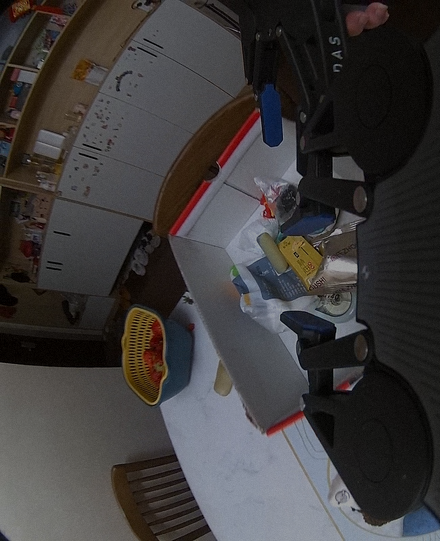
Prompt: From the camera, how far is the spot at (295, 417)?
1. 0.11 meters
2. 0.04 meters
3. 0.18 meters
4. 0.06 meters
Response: 3. 0.18 meters

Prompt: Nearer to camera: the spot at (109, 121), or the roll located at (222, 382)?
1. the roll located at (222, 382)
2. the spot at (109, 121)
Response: 1. the roll located at (222, 382)

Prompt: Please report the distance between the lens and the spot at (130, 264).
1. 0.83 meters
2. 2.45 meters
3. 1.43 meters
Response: 2. 2.45 meters

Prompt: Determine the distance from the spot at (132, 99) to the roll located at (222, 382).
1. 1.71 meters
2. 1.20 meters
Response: 1. 1.71 meters

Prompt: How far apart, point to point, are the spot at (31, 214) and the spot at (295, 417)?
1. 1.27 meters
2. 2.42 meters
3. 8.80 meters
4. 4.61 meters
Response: 2. 2.42 meters

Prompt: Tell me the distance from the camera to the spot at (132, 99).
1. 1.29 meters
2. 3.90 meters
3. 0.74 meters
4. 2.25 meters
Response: 1. 1.29 meters

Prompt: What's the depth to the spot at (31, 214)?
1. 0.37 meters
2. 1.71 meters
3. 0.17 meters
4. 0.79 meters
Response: 2. 1.71 meters

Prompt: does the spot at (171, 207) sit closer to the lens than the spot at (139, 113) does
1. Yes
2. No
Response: 1. Yes

